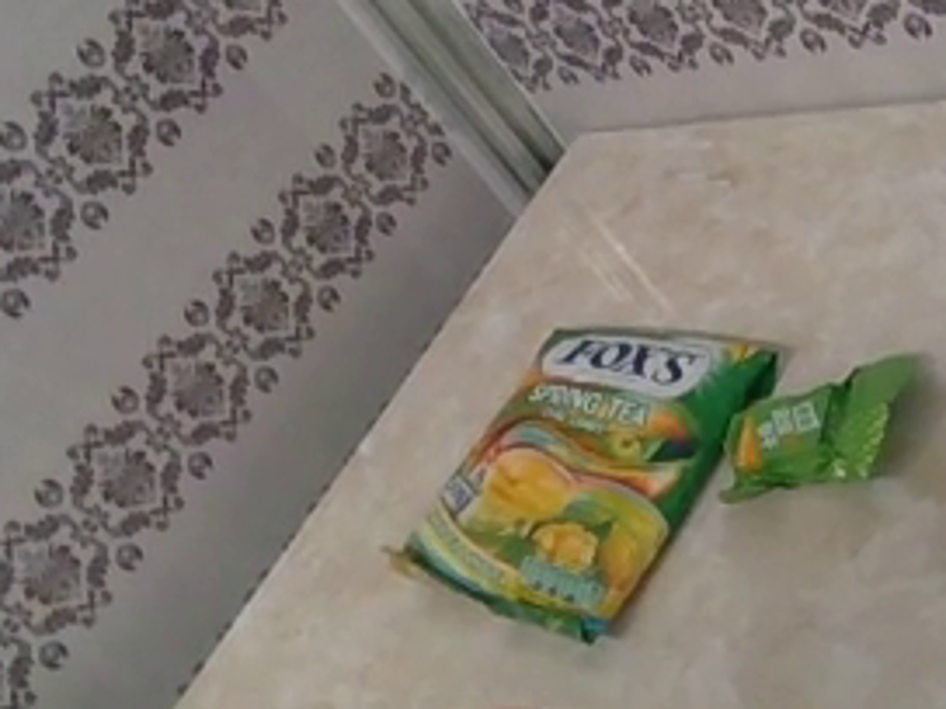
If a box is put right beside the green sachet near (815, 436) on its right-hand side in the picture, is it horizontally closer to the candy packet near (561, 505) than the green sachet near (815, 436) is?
no
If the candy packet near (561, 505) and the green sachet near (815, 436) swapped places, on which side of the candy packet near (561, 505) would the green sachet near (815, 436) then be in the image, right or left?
left
